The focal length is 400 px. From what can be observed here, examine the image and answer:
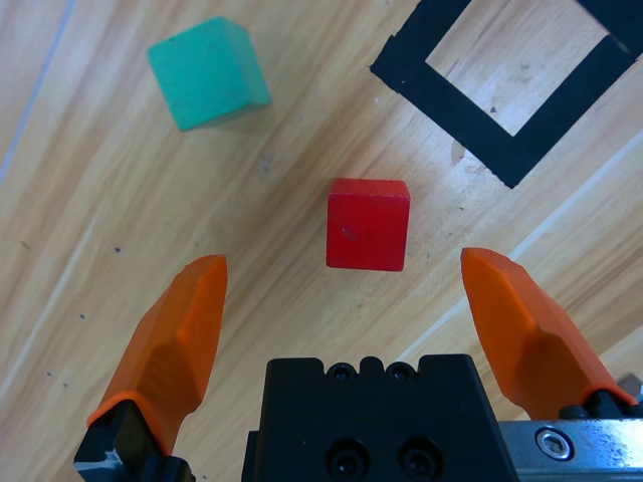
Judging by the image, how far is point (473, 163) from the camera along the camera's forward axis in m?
0.218

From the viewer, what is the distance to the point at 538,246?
0.229 meters

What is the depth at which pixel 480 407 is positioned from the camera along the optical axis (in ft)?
0.229

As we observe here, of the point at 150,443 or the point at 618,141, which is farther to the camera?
the point at 618,141

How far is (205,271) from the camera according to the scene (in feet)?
0.387

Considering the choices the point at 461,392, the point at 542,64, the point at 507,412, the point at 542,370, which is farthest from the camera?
the point at 507,412

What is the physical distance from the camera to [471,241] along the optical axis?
233mm

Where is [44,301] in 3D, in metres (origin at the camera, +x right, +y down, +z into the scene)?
(-0.205, 0.043, 0.291)

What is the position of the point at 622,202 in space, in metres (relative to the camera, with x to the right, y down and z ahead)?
(0.166, -0.023, 0.215)

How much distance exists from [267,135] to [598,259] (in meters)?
0.205

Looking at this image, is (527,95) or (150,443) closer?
(150,443)

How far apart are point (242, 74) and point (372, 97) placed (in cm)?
7.2

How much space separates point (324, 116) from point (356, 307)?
0.395 ft

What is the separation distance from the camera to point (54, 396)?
0.323 meters

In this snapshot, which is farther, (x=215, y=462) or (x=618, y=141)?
(x=215, y=462)

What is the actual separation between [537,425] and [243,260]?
20.8 centimetres

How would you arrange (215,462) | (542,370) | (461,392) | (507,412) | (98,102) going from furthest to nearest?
(215,462)
(507,412)
(98,102)
(542,370)
(461,392)

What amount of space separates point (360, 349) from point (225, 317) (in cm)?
9.5

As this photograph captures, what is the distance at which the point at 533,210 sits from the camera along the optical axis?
222 millimetres

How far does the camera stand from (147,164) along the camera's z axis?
24.4cm

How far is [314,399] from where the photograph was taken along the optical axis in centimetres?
7.3

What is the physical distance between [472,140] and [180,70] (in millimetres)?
153

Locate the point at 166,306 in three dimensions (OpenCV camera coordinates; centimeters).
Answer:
(-4.0, 1.6, 10.3)
